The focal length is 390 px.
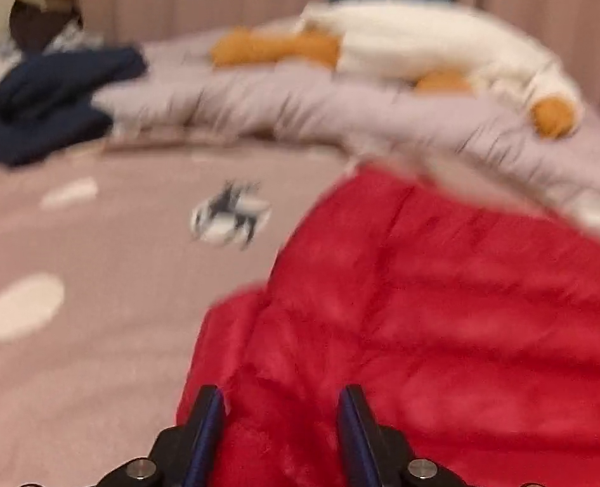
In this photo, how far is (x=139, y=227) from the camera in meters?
0.308

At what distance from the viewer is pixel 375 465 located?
2.91 inches

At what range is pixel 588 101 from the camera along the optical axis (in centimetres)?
97.8

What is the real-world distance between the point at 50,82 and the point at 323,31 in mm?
452

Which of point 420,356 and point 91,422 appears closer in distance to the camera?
point 420,356

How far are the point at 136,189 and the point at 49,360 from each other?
0.725 ft

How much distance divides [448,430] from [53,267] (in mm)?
283

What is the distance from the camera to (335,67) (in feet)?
1.944

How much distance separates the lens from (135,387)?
0.175 meters

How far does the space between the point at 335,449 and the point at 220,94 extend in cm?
47.7

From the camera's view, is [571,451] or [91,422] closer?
[571,451]

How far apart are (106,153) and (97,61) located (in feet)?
0.841

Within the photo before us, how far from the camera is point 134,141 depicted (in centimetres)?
45.9

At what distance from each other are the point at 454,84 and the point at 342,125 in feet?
0.858

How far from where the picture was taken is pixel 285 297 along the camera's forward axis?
0.150 m

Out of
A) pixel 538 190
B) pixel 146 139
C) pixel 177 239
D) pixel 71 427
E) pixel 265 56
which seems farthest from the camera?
pixel 265 56

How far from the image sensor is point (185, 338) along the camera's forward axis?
20.7 cm

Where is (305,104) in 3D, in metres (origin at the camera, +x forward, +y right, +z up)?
(0.451, 0.007, 0.168)

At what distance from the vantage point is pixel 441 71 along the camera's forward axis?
1.875 ft

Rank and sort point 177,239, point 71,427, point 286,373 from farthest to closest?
point 177,239
point 71,427
point 286,373

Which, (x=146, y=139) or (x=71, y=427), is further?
(x=146, y=139)

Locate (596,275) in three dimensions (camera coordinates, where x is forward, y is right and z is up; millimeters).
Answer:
(141, 136, -9)

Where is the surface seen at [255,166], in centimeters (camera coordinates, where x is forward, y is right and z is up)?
(40.9, -4.7, 8.3)
